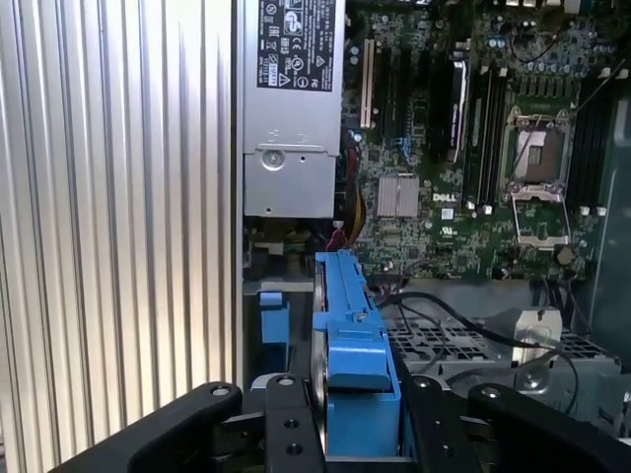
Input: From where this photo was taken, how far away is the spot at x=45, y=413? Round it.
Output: 45 centimeters
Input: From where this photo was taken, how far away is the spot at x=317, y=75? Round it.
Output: 26 centimeters
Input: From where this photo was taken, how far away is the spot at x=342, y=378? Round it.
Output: 11 centimeters
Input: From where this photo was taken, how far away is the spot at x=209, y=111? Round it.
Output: 41 centimeters
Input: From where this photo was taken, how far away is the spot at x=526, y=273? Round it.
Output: 45 centimeters
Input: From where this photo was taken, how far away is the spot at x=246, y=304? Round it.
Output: 29 centimeters
